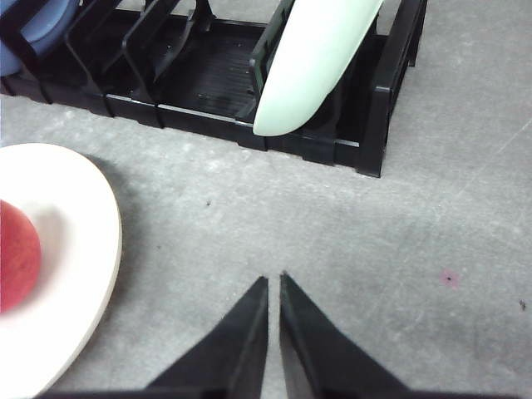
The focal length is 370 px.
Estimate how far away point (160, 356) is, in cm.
21.7
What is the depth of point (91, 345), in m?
0.227
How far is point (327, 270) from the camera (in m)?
0.224
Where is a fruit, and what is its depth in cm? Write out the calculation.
Pixel: (17, 253)
Edge pixels: (21, 210), (21, 302)
Size in pixels = 302 - 210 = 92 px
True size ~ 5.7 cm
Distance from the camera = focal length * true size / size in pixels = 370 * 5.7 / 92 = 22.9 cm
